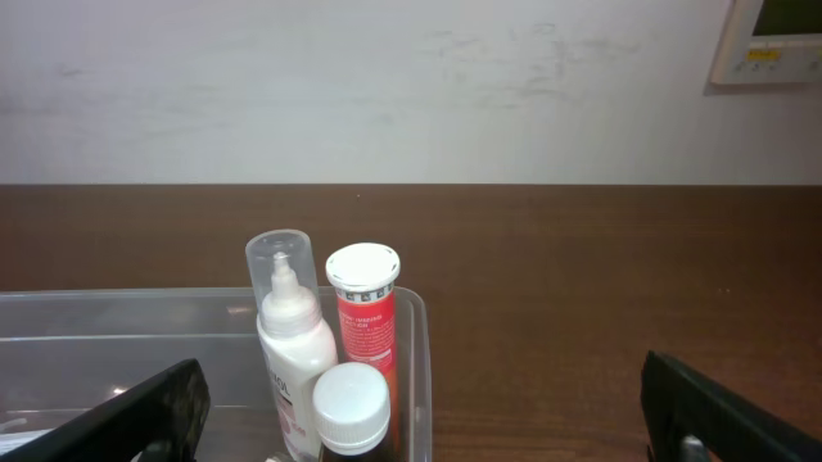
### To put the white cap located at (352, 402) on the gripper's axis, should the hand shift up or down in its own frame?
Down

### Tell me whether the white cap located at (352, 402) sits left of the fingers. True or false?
True

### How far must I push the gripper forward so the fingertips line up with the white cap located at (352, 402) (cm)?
Approximately 4 cm

